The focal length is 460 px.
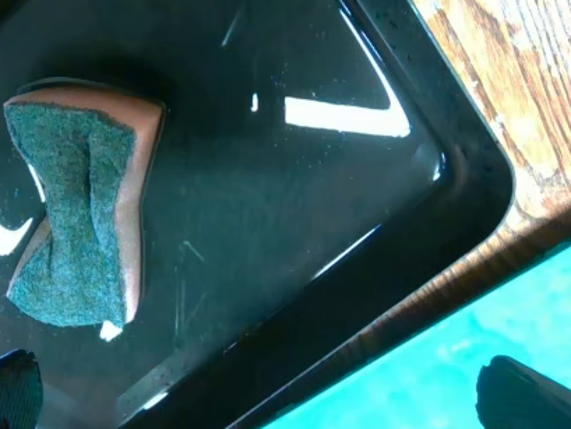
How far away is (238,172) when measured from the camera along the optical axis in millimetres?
196

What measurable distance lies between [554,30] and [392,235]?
111 mm

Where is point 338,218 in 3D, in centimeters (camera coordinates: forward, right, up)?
(21.3, 2.4, -0.2)

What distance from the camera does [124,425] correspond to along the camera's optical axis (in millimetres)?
245

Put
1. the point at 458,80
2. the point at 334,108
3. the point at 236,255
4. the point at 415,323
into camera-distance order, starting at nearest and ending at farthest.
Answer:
the point at 458,80
the point at 334,108
the point at 236,255
the point at 415,323

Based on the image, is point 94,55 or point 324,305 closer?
point 94,55

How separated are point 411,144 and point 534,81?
6.2 cm

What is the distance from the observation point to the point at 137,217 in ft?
0.611

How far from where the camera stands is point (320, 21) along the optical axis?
0.175 m

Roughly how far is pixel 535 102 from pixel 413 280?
100mm

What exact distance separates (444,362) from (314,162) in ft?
0.501

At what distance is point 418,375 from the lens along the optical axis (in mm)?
270

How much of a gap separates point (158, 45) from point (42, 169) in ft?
0.205

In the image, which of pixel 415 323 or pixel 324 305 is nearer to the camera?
pixel 324 305

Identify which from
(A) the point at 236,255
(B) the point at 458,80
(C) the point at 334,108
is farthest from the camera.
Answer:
(A) the point at 236,255

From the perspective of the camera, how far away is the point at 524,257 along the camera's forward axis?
247mm

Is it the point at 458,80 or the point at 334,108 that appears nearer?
the point at 458,80

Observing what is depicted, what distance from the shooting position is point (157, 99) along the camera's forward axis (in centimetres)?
17.7

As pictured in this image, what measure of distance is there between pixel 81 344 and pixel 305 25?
7.14 inches

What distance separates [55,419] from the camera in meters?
0.238

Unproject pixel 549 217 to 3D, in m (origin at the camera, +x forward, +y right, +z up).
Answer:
(0.239, 0.135, -0.001)

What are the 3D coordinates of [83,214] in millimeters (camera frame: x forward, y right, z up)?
(165, -76, 0)

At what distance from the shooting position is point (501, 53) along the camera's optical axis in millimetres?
198
